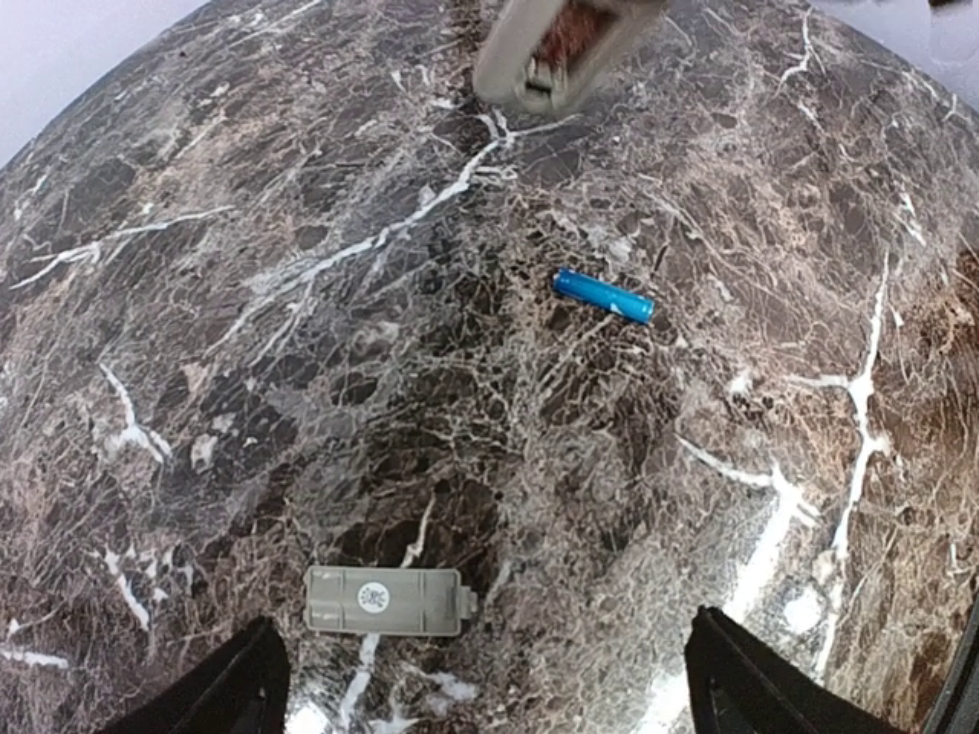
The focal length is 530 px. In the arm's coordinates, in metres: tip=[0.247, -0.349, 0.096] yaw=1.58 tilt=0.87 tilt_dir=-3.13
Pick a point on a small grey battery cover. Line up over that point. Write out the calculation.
Small grey battery cover: pixel (416, 603)
Spot straight below the gripper: (489, 628)
Offset right in the picture ~ -0.025 m
Offset up in the picture ~ 0.009 m
Picture right, in the arm's axes = (cos(yaw), sin(yaw)) = (cos(1.58), sin(1.58)) = (-0.009, 1.000)
Picture up, in the arm's axes = (-sin(yaw), cos(yaw)) = (-1.000, -0.009)
Move = offset right * picture right + offset up * picture up = -0.025 * (-0.009, 1.000) + 0.009 * (-1.000, -0.009) = (-0.009, -0.025) m
New position = tip + move = (0.247, -0.349) + (-0.009, -0.025) = (0.238, -0.374) m
Length of the move = sqrt((-0.009)**2 + (-0.025)**2) = 0.027 m
Lined up before moving (within 0.02 m)? 0.027 >= 0.02, so no
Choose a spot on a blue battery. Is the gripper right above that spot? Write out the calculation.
Blue battery: pixel (572, 283)
Spot straight below the gripper: (489, 628)
Offset right in the picture ~ 0.038 m
Offset up in the picture ~ 0.134 m
Picture right, in the arm's axes = (cos(yaw), sin(yaw)) = (cos(1.58), sin(1.58)) = (-0.009, 1.000)
Picture up, in the arm's axes = (-sin(yaw), cos(yaw)) = (-1.000, -0.009)
Move = offset right * picture right + offset up * picture up = 0.038 * (-0.009, 1.000) + 0.134 * (-1.000, -0.009) = (-0.134, 0.037) m
New position = tip + move = (0.247, -0.349) + (-0.134, 0.037) = (0.113, -0.312) m
Length of the move = sqrt((-0.134)**2 + 0.037**2) = 0.139 m
Lined up (within 0.02 m)? 0.139 >= 0.02, so no
